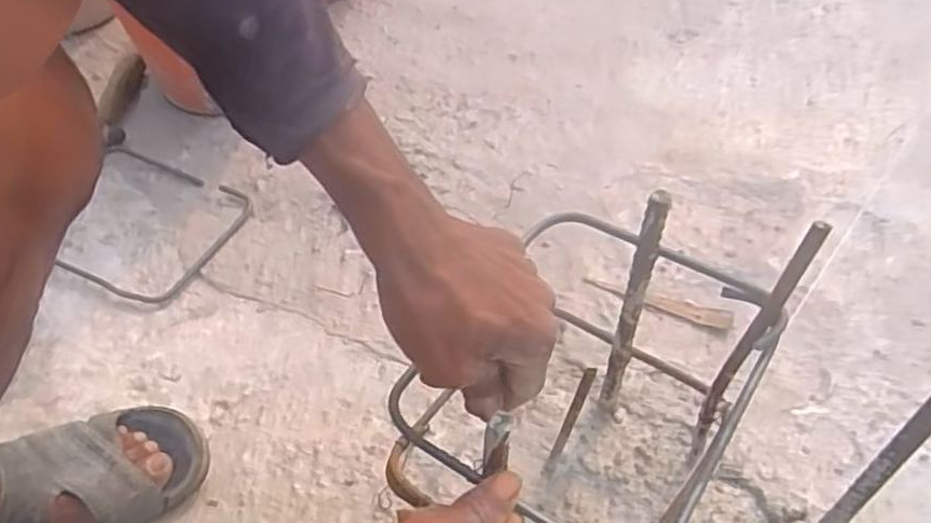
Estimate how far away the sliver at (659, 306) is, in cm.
70.1
